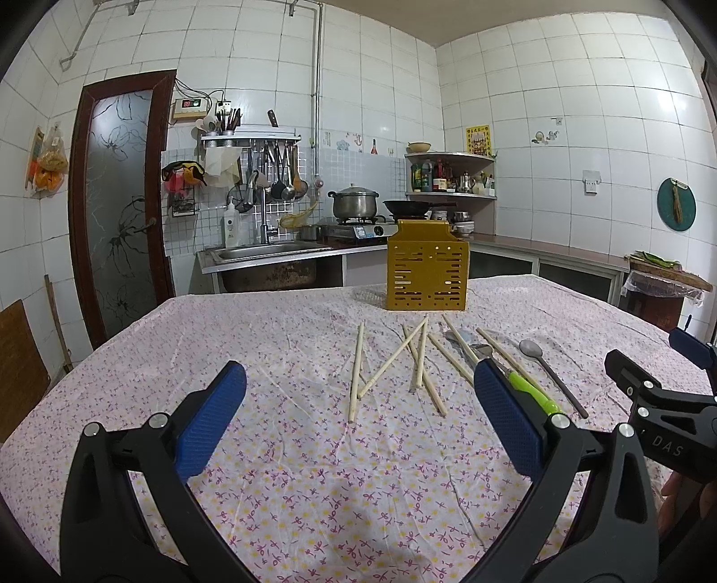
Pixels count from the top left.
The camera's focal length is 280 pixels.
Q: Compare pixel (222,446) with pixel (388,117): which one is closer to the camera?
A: pixel (222,446)
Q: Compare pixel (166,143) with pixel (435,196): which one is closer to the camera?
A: pixel (166,143)
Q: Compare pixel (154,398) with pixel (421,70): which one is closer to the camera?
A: pixel (154,398)
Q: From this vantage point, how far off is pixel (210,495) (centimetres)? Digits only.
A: 13.4
